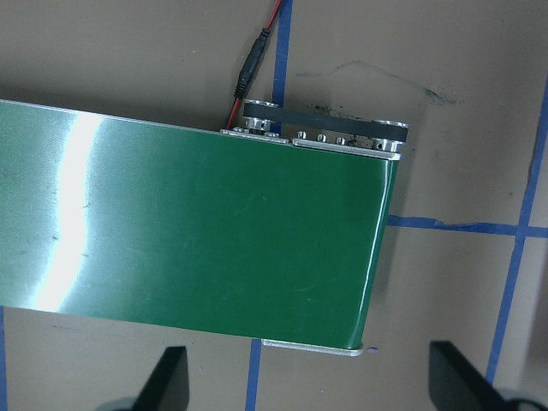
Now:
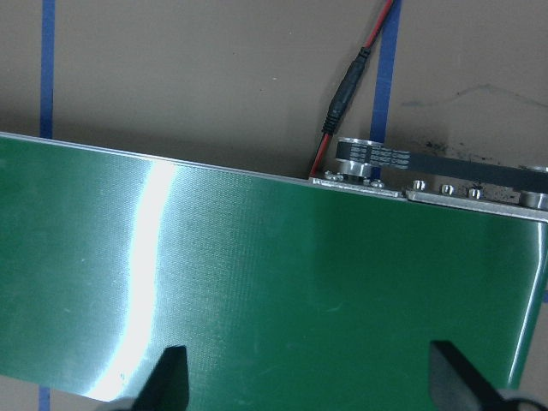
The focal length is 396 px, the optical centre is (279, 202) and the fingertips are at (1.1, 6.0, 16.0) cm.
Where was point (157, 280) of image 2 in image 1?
[88, 211]
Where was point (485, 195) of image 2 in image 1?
[352, 143]
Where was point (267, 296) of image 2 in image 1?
[185, 221]
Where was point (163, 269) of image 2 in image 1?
[94, 201]
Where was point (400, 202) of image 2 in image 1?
[287, 147]
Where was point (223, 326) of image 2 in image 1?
[149, 246]
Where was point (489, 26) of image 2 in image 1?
[358, 15]
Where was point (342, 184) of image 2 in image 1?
[244, 134]
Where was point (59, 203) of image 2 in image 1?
out of view
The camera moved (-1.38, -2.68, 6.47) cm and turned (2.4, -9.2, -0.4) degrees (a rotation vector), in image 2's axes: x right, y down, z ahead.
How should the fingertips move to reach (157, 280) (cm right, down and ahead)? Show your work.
Match in image 1: (88, 211)
Lens distortion: small
Corrected for the turn = (88, 211) rotated by (-2.4, 9.2, 0.4) degrees = (161, 226)
Shift in y = 226 - 280 = -54 px
Pixels from centre = 226 - 202 = 24 px
Depth = (focal length × move down - pixels from centre × move ahead) / shift = (396 × (-2.68) - 24 × 6.47) / (-54) = (-1061.28 - 155.28) / (-54) = -1216.56 / (-54) = 22.5 cm
Right of the camera = (x - centre x) × depth / focal length = (157 - 279) × 22.5 / 396 = -6.9 cm
Down from the camera = (y - centre y) × depth / focal length = (280 - 202) × 22.5 / 396 = 4.4 cm
From the fingertips = (right, down, depth) - fingertips = (-6.9, 4.4, 22.5) - (1.1, 6.0, 16.0) = (-8.0, -1.6, 6.5) cm
Is that point where the fingertips would close? no
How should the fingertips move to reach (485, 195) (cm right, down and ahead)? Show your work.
Match in image 1: (352, 143)
Lens distortion: small
Corrected for the turn = (352, 143) rotated by (-2.4, 9.2, 0.4) degrees = (420, 158)
Shift in x = 420 - 485 = -65 px
Pixels from centre = 420 - 279 = 141 px
Depth = (focal length × move right - pixels from centre × move ahead) / shift = (396 × (-1.38) - 141 × 6.47) / (-65) = (-546.48 - 912.27) / (-65) = -1458.75 / (-65) = 22.4 cm
Right of the camera = (x - centre x) × depth / focal length = (485 - 279) × 22.4 / 396 = 11.7 cm
Down from the camera = (y - centre y) × depth / focal length = (195 - 202) × 22.4 / 396 = -0.4 cm
From the fingertips = (right, down, depth) - fingertips = (11.7, -0.4, 22.4) - (1.1, 6.0, 16.0) = (10.6, -6.4, 6.4) cm
Is that point where the fingertips would close? no
